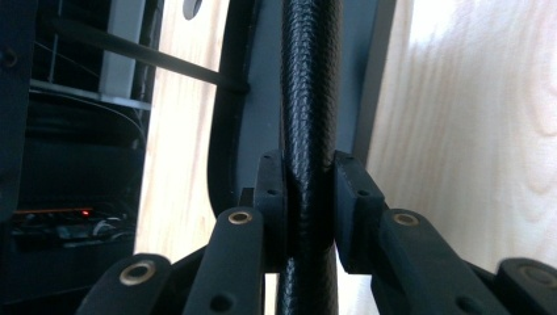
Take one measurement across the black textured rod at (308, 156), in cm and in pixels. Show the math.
True size ≈ 1.6 cm
Endpoints: (284, 156), (333, 157)
Apparent size = √((333 - 284)² + (157 - 156)²) = 49 px
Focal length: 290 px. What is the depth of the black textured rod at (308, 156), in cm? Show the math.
Distance = focal length × true size / apparent size = 290 × 1.6 / 49 = 9.5 cm
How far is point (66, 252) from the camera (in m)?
1.45
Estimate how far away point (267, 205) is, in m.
0.08
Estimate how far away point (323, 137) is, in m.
0.10
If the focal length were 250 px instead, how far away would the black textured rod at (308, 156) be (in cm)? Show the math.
Distance = focal length × true size / apparent size = 250 × 1.6 / 49 = 8.2 cm
